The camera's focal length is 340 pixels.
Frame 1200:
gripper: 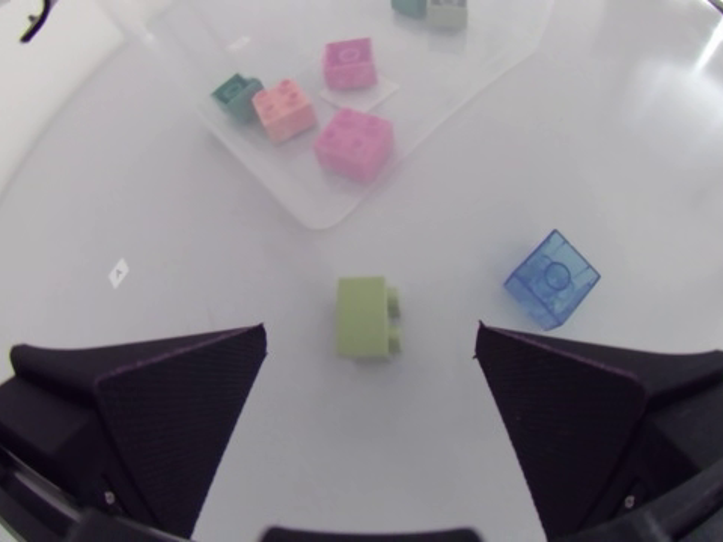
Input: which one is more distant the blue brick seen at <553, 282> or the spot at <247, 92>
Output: The spot at <247, 92>
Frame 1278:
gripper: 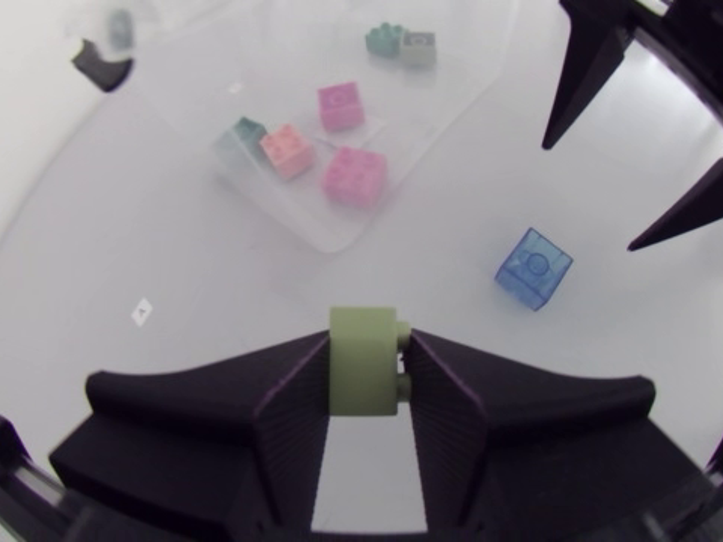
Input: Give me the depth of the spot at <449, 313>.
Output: 18.2 cm
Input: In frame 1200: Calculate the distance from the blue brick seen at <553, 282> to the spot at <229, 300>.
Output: 15.8 cm
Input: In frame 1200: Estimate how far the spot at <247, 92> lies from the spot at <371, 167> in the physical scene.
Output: 9.8 cm
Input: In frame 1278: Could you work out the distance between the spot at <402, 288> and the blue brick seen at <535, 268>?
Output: 7.4 cm
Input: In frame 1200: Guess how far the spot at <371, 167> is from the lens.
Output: 17.3 cm
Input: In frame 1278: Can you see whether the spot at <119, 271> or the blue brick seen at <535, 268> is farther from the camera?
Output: The spot at <119, 271>
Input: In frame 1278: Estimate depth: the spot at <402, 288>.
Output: 19.2 cm
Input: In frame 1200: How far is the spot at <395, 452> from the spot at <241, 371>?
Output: 8.6 cm
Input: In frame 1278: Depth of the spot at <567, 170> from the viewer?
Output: 20.5 cm
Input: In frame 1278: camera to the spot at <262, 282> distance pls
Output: 20.5 cm
